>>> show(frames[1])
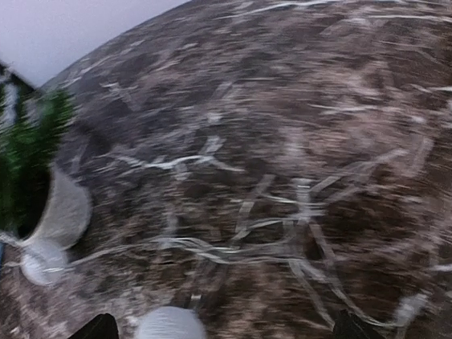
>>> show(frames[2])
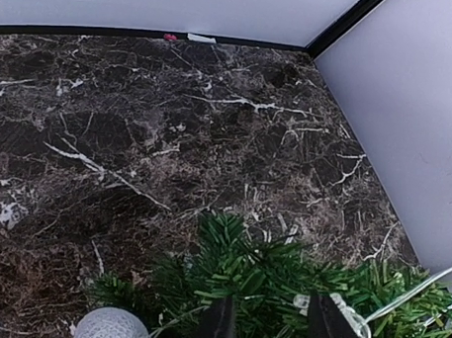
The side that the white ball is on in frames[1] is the left.
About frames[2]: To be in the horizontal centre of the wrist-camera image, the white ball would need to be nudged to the right.
